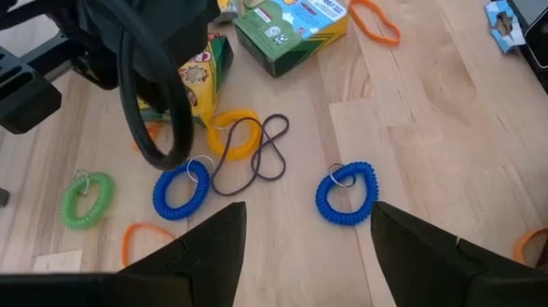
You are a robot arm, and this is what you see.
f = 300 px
Would a gripper nudging the green coil at pixel 78,222 straight to the image's vertical midline push it left or right? Answer: right
In a mirrored copy of this image, which would be further right, the green coil at pixel 78,222 or the yellow coil at pixel 226,118? Answer: the green coil
Which of the green coil at pixel 78,222 or the yellow coil at pixel 226,118 sits with a smaller gap to the image's upper border? Answer: the yellow coil
Seen from the wrist camera, should the robot steer its gripper left or right to approach the yellow coil at pixel 226,118? Answer: left
